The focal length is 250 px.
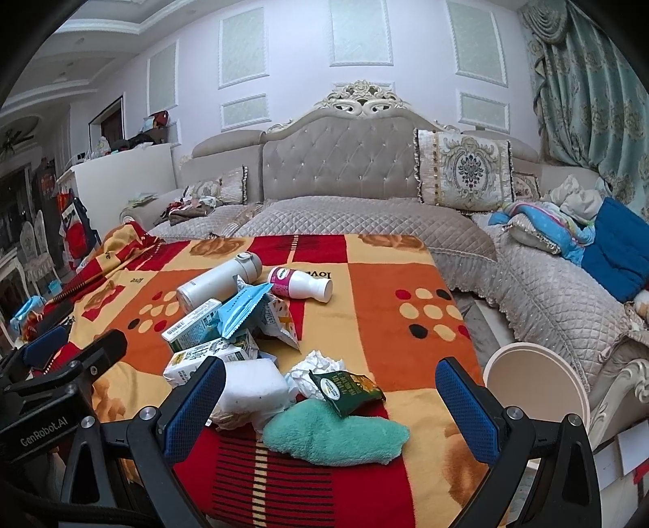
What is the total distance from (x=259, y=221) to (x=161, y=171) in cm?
146.2

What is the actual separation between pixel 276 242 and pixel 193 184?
1714 mm

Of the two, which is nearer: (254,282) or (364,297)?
(364,297)

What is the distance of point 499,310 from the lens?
1.06 meters

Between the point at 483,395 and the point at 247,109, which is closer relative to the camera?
the point at 483,395

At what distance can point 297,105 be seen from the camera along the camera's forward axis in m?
1.59

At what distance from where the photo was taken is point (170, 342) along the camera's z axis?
0.28 metres

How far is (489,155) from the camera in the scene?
46.97 inches

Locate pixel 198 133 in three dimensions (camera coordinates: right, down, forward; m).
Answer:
(-1.197, -1.445, 1.786)

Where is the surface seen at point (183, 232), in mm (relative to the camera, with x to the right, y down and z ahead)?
(-871, -340, 1316)

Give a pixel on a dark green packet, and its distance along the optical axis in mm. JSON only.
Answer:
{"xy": [346, 388], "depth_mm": 221}

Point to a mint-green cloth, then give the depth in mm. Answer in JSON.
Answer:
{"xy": [335, 433], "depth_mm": 189}

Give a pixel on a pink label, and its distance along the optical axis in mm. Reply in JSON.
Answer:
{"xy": [280, 280], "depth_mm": 426}

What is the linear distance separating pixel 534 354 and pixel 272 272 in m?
0.55

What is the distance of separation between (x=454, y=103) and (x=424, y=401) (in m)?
2.11

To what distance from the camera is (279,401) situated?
203mm

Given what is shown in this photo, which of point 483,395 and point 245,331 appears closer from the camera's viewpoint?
point 483,395

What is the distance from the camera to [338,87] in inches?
56.69

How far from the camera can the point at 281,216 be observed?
51.05 inches

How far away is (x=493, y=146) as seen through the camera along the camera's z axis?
3.839 ft
